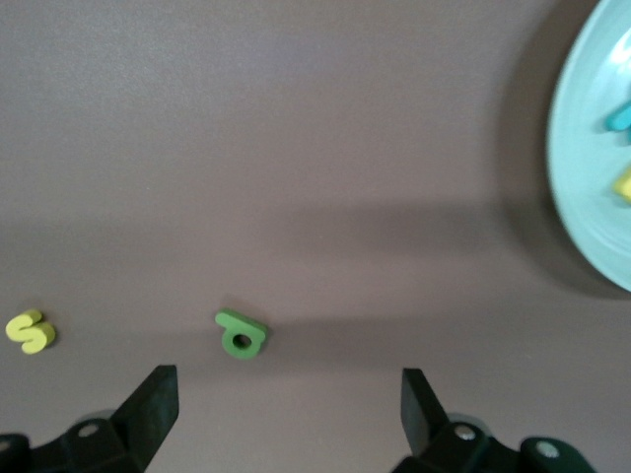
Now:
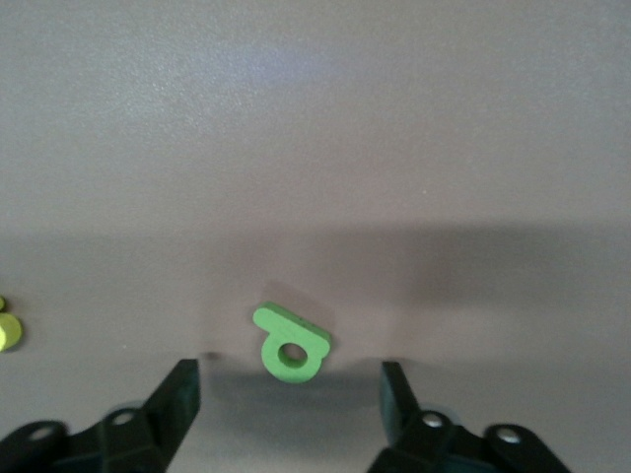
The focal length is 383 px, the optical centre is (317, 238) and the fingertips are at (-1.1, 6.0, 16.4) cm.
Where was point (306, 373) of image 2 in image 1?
[251, 353]
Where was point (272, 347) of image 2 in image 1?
[228, 337]
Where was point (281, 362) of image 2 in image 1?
[235, 346]
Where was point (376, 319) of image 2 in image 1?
[296, 311]
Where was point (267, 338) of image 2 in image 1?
[225, 332]
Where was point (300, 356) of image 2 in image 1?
[247, 341]
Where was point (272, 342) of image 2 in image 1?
[228, 334]
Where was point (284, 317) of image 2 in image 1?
[235, 318]
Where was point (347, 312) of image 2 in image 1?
[276, 313]
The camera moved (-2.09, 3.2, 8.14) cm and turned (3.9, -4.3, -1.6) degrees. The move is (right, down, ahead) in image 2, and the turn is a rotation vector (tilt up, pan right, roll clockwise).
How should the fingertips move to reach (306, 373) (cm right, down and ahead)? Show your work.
Same point in image 1: (251, 353)
Lens distortion: small
With the camera's turn undone = (251, 353) rotated by (-3.9, 4.3, 1.6) degrees = (276, 379)
Shift in x = 276 - 306 = -30 px
Pixels from centre = 276 - 317 = -41 px
Depth = (focal length * move right - pixels from centre * move ahead) / shift = (383 * (-2.09) - (-41) * 8.14) / (-30) = (-800.47 - (-333.74)) / (-30) = -466.73 / (-30) = 15.6 cm
Right of the camera = (x - centre x) * depth / focal length = (306 - 317) * 15.6 / 383 = -0.4 cm
Down from the camera = (y - centre y) * depth / focal length = (373 - 238) * 15.6 / 383 = 5.5 cm
Offset = (right, down, depth) - fingertips = (-0.4, 5.5, 15.6) - (-1.1, 6.0, 16.4) = (0.7, -0.5, -0.8) cm
Would the fingertips close on that exact spot? yes
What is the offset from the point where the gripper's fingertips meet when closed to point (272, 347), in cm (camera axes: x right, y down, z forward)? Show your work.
Same point in image 1: (228, 337)
Lens distortion: small
With the camera's turn undone = (228, 337) rotated by (-3.9, 4.3, 1.6) degrees = (253, 361)
Shift in x = 253 - 272 = -19 px
Pixels from centre = 253 - 317 = -64 px
Depth = (focal length * move right - pixels from centre * move ahead) / shift = (383 * (-2.09) - (-64) * 8.14) / (-19) = (-800.47 - (-520.96)) / (-19) = -279.51 / (-19) = 14.7 cm
Right of the camera = (x - centre x) * depth / focal length = (272 - 317) * 14.7 / 383 = -1.7 cm
Down from the camera = (y - centre y) * depth / focal length = (347 - 238) * 14.7 / 383 = 4.2 cm
Offset = (right, down, depth) - fingertips = (-1.7, 4.2, 14.7) - (-1.1, 6.0, 16.4) = (-0.6, -1.8, -1.7) cm
Would the fingertips close on that exact spot? no
